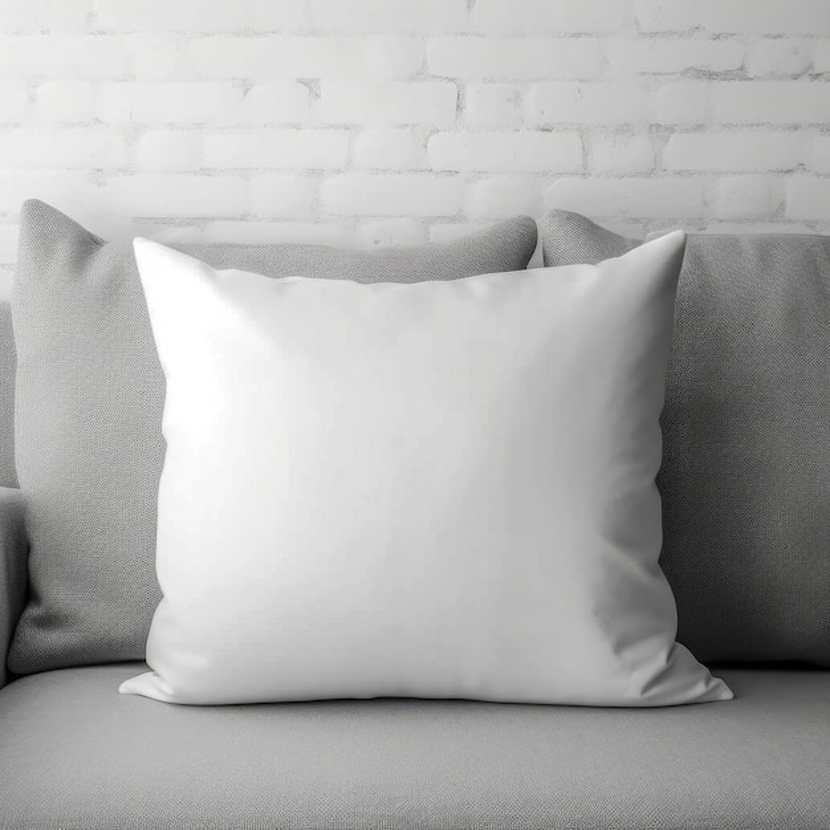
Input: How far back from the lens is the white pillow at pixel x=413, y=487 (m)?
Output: 1.15 m
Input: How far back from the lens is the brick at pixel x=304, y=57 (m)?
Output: 1.57 m
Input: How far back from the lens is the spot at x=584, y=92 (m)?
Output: 1.59 m
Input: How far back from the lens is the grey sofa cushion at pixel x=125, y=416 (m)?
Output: 1.32 m
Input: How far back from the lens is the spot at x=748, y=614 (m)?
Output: 1.30 m
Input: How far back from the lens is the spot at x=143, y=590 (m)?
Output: 1.30 m
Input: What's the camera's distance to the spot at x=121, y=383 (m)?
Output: 1.33 m
